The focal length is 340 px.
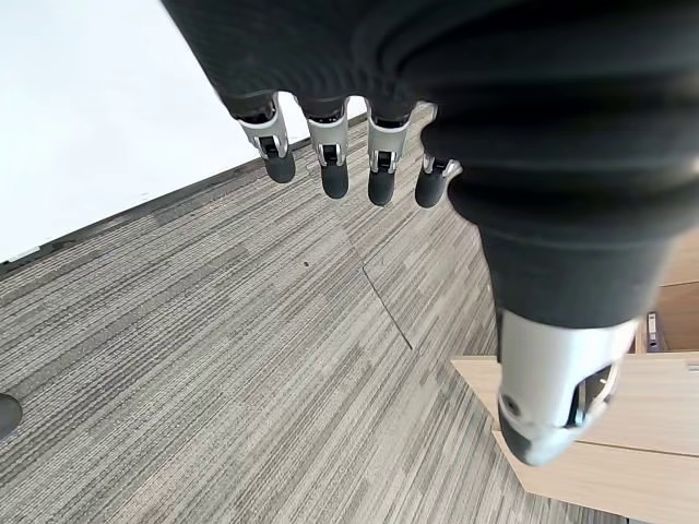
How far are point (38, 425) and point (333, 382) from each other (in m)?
0.513

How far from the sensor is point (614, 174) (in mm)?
51

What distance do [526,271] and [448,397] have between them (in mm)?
1190

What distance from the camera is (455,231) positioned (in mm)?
1427

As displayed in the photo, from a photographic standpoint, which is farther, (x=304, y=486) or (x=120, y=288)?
(x=304, y=486)

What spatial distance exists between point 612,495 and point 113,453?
1.373 m

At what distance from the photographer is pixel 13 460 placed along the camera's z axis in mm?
417

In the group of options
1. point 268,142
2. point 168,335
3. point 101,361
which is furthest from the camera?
point 168,335

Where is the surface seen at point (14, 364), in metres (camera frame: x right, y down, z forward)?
(-0.444, 0.108, 0.435)

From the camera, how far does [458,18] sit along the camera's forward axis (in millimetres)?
50

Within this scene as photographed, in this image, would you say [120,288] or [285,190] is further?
[285,190]

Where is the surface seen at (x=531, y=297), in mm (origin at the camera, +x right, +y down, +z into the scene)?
(34, 3, 66)

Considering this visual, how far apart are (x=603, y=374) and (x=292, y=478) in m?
0.742

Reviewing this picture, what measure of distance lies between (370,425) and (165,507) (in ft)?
1.551

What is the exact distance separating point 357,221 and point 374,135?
832mm

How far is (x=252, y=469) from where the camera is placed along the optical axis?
629mm

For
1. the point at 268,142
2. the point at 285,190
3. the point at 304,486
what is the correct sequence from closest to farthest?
the point at 268,142 → the point at 304,486 → the point at 285,190

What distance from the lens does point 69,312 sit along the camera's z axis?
1.595 feet

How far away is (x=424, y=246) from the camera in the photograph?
122.1 cm

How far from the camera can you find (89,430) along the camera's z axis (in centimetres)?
47.6

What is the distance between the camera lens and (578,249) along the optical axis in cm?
5.6

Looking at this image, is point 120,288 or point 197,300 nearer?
point 120,288

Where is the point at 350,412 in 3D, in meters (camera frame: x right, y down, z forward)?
(-0.019, 0.317, 0.822)
